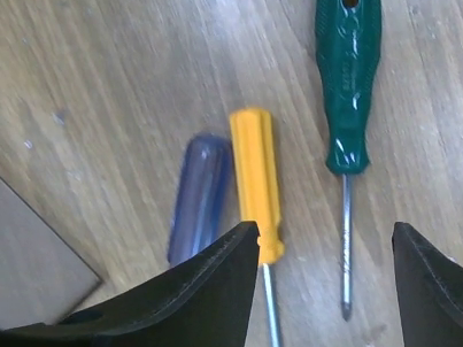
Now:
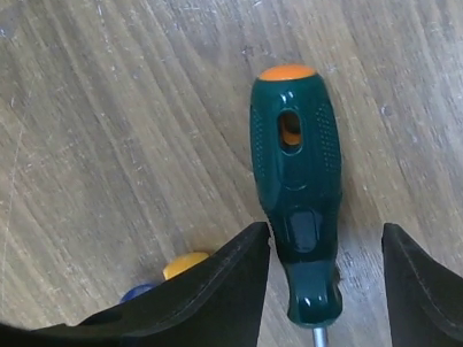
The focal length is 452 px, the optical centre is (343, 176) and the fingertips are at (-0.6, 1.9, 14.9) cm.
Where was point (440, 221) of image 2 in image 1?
[450, 106]
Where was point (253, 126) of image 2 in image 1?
out of view
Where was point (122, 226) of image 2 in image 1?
[195, 86]
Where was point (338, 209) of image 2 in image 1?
[374, 76]
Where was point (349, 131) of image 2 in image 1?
[385, 22]
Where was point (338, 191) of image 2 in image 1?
[377, 56]
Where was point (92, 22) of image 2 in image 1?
out of view
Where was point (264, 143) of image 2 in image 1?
[329, 2]
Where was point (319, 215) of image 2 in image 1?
[363, 70]
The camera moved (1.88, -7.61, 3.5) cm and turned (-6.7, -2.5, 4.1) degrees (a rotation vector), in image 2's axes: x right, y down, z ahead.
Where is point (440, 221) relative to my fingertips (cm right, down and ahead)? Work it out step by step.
Match in image 1: (450, 106)
Lens distortion: small
With the camera's turn undone = (450, 106) rotated by (6.7, 2.5, -4.1) degrees = (467, 41)
Shift in y = 41 - 221 = -180 px
Pixels from centre = 41 - 176 = -135 px
Depth = (focal length * move down - pixels from centre * move ahead) / shift = (452 * (-7.61) - (-135) * 3.5) / (-180) = (-3439.72 - (-472.5)) / (-180) = -2967.22 / (-180) = 16.5 cm
Right of the camera = (x - centre x) * depth / focal length = (440 - 343) * 16.5 / 452 = 3.5 cm
Down from the camera = (y - centre y) * depth / focal length = (221 - 176) * 16.5 / 452 = 1.6 cm
Offset = (right, down, depth) - fingertips = (3.5, 1.6, 16.5) - (-0.6, 1.9, 14.9) = (4.1, -0.3, 1.6) cm
Between the fingers? maybe
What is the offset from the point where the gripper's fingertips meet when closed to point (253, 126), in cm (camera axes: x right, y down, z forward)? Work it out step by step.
Match in image 1: out of view, so can't triangulate
Estimated depth ≈ 13.4 cm
Right of the camera = (x - centre x) * depth / focal length = (253 - 343) * 13.4 / 452 = -2.7 cm
Down from the camera = (y - centre y) * depth / focal length = (126 - 176) * 13.4 / 452 = -1.5 cm
Offset = (right, down, depth) - fingertips = (-2.7, -1.5, 13.4) - (-0.6, 1.9, 14.9) = (-2.1, -3.4, -1.5) cm
Between the fingers? no
